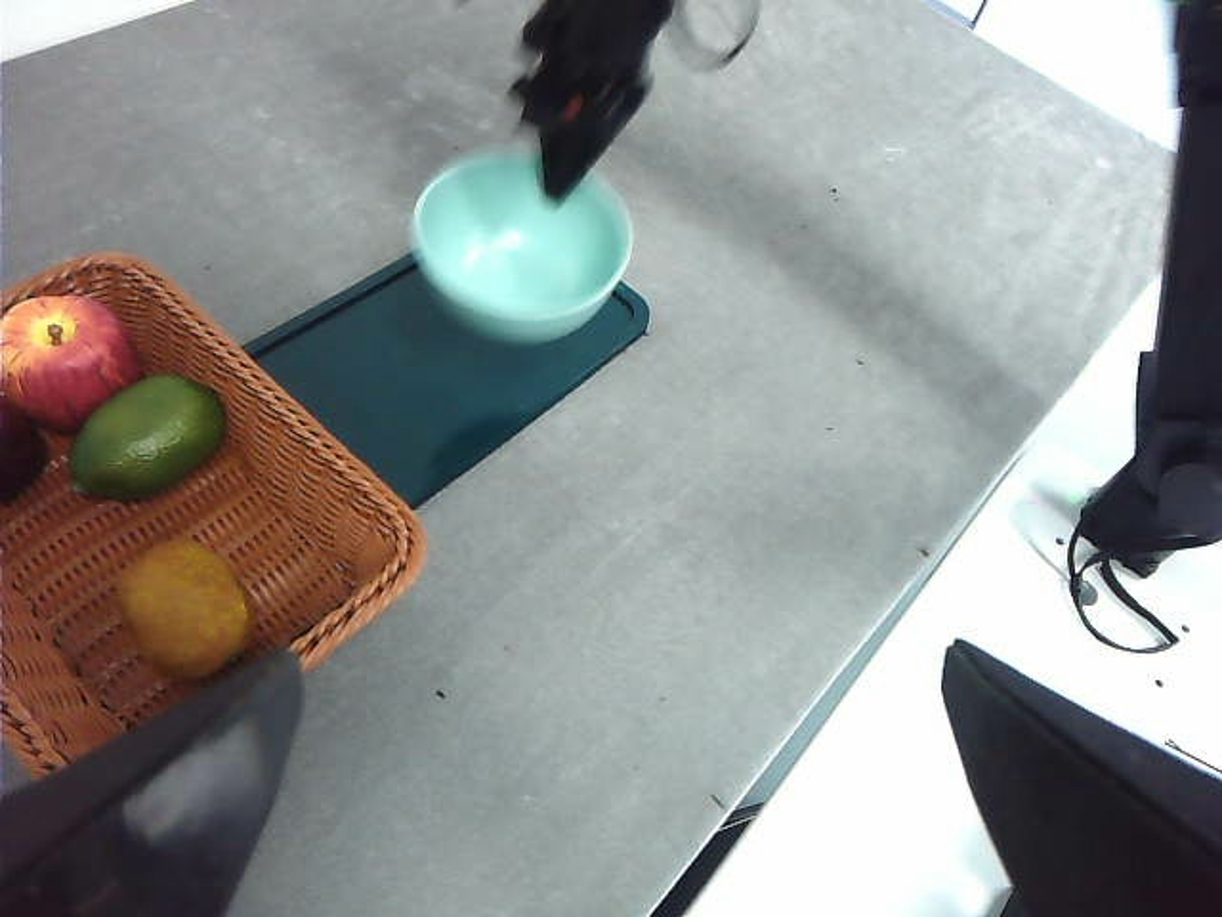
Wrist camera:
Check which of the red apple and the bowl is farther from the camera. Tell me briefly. It's the bowl.
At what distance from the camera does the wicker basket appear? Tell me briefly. Maybe 0.499 metres.
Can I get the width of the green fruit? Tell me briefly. My estimate is 0.055 metres.
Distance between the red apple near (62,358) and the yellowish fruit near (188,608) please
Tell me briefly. They're about 0.157 metres apart.
